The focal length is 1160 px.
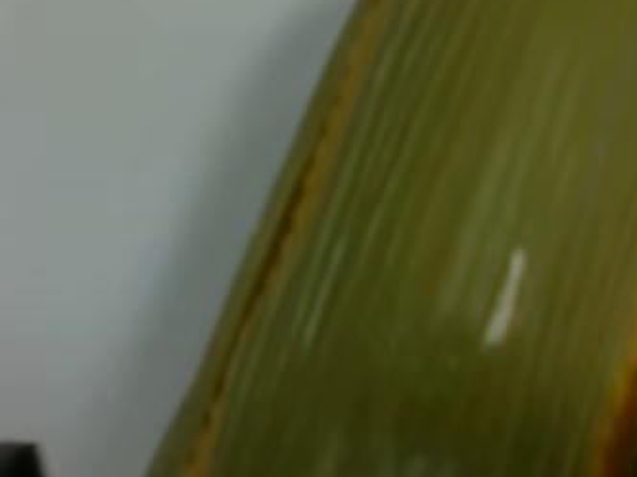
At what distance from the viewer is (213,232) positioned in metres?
0.163

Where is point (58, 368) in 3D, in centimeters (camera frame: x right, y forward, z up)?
(-3.5, 15.6, -1.7)

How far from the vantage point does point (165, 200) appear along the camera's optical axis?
166mm

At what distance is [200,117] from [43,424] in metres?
0.049

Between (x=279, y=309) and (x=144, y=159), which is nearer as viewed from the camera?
(x=279, y=309)

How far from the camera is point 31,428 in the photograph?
0.504ft

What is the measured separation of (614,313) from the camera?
0.105 meters

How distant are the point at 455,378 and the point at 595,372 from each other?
0.044 feet

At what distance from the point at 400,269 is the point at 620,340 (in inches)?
0.82

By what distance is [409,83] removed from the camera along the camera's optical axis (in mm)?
109

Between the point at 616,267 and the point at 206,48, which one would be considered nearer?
the point at 616,267

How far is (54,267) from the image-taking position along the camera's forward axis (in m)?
0.163

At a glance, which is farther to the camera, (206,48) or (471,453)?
(206,48)

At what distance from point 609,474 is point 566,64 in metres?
0.037

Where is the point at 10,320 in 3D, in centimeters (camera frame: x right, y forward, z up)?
(-4.2, 16.0, -1.1)

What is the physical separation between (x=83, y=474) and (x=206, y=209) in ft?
0.130

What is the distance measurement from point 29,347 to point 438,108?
0.077 m

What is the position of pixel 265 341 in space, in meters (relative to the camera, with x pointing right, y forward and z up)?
(-0.005, 0.105, -0.009)

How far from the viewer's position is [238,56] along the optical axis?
0.175 m

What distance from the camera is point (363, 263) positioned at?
0.339ft

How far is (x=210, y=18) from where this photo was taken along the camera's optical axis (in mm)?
179
